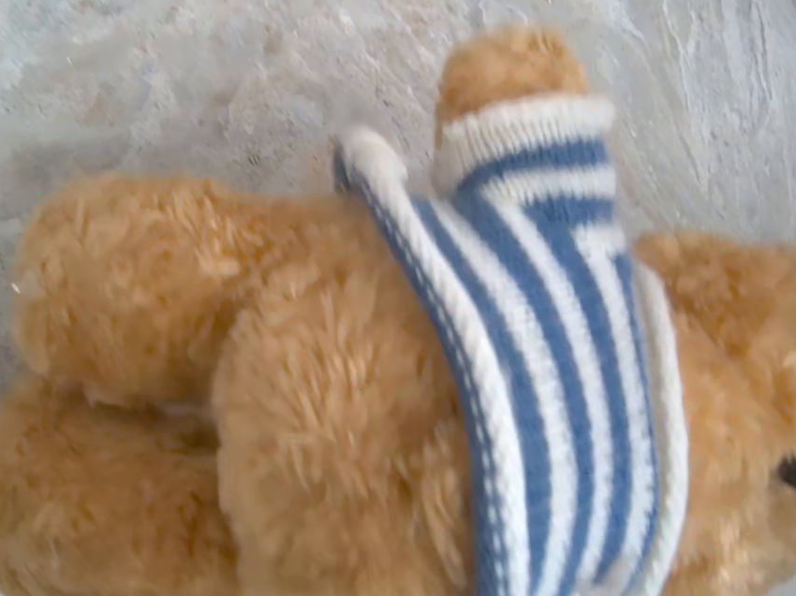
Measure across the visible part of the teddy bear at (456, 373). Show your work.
Actual span ≈ 20.4 cm
Opposite edges: (22, 237), (775, 474)
Span in the image = sqrt((775 - 22)^2 + (474 - 237)^2) = 789 px
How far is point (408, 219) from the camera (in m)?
0.14
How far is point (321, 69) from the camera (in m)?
0.33
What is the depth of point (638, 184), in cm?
41.9
